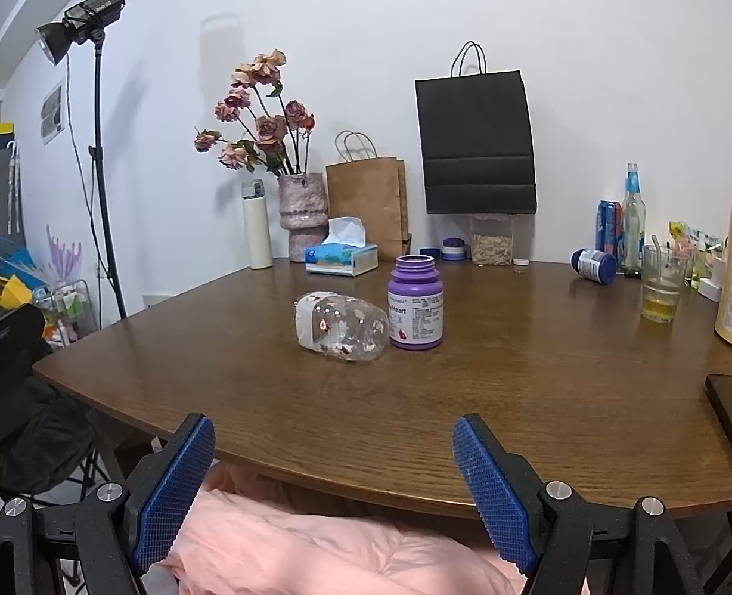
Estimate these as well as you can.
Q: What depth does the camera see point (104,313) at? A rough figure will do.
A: 155 centimetres
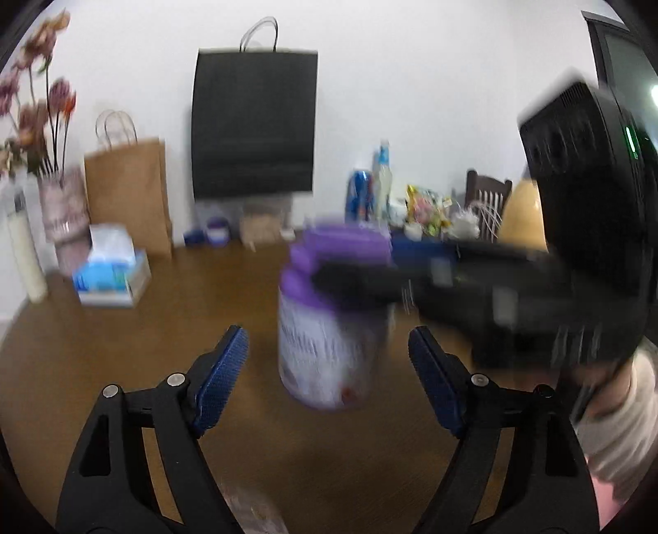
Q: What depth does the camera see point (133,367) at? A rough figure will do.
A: 22 centimetres
